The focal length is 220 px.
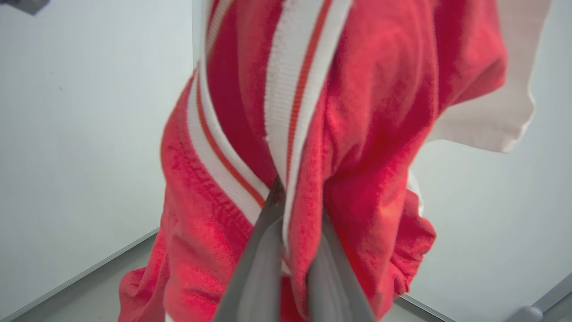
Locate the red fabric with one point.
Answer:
(370, 111)

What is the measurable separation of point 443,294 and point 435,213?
0.24 metres

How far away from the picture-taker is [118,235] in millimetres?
573

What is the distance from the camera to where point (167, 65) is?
20.07 inches

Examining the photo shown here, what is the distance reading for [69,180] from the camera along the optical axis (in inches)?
16.90

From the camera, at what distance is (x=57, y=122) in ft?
1.24

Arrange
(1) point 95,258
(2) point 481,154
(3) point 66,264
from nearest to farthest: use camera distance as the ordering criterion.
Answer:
(2) point 481,154, (3) point 66,264, (1) point 95,258

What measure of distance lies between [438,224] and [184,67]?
730 mm

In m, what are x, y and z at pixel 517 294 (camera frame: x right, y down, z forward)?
(0.529, 0.306, 0.467)

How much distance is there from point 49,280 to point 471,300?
1.00 meters

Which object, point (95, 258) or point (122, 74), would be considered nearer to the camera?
point (122, 74)

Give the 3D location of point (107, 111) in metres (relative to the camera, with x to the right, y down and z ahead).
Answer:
(-0.369, -0.101, 0.443)

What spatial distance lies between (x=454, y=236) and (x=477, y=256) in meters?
0.06

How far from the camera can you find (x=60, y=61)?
1.145ft

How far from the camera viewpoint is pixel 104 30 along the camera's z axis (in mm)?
385

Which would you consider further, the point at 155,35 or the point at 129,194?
the point at 129,194

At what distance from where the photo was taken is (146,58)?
46.6 cm

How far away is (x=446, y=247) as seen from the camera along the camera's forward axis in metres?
0.52
